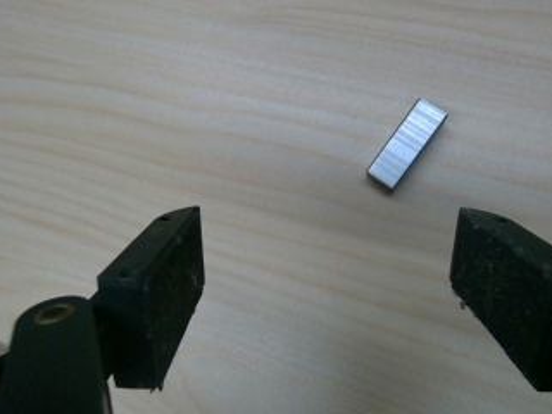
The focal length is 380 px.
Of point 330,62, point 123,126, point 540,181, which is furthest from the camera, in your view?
point 123,126

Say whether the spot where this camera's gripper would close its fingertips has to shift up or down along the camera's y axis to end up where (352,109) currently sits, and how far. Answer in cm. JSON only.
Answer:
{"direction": "up", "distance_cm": 4.7}

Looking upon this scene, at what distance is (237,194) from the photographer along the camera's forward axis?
0.543ft

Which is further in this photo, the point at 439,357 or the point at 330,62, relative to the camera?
the point at 330,62

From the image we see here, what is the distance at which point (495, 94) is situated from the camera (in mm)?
139

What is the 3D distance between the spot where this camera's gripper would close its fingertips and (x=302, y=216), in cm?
4.5

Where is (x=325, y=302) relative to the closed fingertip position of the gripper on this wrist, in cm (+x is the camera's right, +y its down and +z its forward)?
(0.6, 3.2, 3.9)

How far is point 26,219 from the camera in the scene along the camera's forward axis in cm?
19.7

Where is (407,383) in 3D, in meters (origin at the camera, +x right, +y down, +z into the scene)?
(0.050, 0.067, 0.139)

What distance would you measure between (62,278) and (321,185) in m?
0.134

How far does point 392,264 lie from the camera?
145 millimetres

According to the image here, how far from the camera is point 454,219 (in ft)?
0.458

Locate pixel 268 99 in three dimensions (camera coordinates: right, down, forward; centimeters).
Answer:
(-0.3, -4.7, 16.5)

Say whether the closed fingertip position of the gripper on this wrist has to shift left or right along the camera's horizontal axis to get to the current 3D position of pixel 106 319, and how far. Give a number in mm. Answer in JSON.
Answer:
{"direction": "left", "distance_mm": 45}

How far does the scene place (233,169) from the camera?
0.167 m

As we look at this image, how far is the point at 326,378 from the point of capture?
0.485 feet

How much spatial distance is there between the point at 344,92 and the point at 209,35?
0.232ft

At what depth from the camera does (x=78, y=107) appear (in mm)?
194

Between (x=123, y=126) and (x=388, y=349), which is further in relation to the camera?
(x=123, y=126)

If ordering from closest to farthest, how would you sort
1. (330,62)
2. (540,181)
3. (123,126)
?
(540,181) → (330,62) → (123,126)

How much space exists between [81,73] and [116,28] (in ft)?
0.095

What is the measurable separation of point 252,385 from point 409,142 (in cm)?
11.6

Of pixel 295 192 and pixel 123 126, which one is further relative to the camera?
pixel 123 126

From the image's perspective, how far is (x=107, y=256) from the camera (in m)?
0.181

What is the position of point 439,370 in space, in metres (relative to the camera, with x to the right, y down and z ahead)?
(0.061, 0.061, 0.137)

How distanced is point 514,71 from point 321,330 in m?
0.125

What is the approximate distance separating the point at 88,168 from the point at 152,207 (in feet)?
0.138
